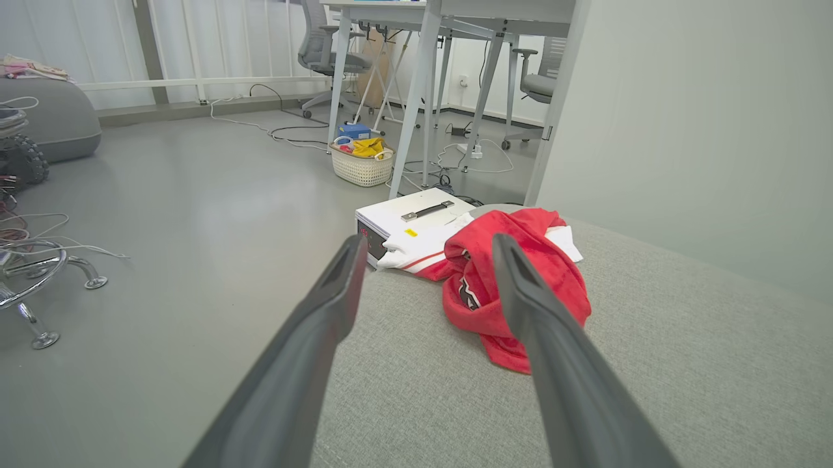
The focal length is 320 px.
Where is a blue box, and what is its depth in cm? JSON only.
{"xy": [356, 130], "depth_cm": 160.7}
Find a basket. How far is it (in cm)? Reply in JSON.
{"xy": [366, 171], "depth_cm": 139.2}
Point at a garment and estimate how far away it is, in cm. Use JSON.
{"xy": [470, 286], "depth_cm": 28.0}
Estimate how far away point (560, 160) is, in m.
0.749
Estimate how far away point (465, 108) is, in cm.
297.6
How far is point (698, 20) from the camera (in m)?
0.510
